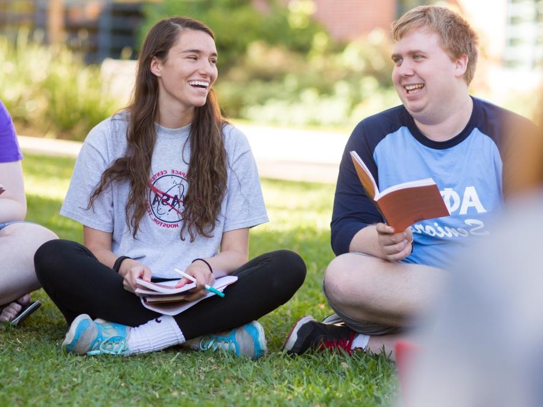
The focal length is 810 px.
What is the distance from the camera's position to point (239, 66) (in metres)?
16.7

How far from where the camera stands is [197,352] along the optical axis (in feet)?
10.9

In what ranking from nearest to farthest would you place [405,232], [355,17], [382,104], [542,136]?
1. [542,136]
2. [405,232]
3. [382,104]
4. [355,17]

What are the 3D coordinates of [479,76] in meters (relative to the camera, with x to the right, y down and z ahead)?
(3.82, -2.33, 14.91)

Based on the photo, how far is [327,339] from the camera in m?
3.37

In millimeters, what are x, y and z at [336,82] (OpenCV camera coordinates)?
(1250, -2317, 15474)

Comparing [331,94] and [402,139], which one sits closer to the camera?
[402,139]

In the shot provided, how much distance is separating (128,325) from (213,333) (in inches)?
13.7

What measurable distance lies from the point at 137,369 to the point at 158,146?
43.3 inches

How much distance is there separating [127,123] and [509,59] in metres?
13.1

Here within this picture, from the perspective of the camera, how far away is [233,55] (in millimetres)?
16849

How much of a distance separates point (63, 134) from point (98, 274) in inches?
335

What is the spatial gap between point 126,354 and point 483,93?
41.3ft

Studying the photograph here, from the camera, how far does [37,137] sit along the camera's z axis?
11171mm

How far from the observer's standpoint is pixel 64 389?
9.06 ft

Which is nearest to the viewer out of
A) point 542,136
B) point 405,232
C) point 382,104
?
point 542,136

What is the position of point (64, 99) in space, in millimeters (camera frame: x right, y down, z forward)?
(-2814, -1421, 10975)

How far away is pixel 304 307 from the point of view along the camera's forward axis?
4.20 m

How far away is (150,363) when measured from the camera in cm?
311

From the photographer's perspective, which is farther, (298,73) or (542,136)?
(298,73)

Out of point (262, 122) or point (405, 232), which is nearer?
point (405, 232)

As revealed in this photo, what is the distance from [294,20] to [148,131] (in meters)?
14.1

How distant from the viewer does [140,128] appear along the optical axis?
11.9 feet
